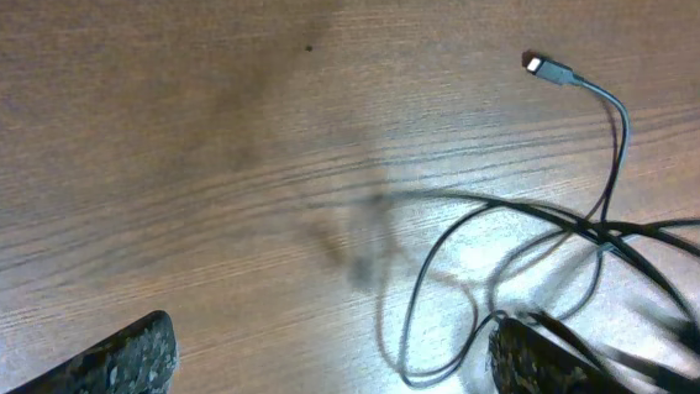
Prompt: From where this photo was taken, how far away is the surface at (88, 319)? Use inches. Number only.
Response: 8

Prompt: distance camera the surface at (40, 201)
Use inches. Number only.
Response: 7

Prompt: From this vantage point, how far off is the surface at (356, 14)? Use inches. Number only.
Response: 8

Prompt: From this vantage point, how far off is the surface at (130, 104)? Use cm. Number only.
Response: 19

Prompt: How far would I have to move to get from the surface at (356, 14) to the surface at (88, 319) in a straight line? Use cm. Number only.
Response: 22

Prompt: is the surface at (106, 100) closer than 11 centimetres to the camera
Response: No

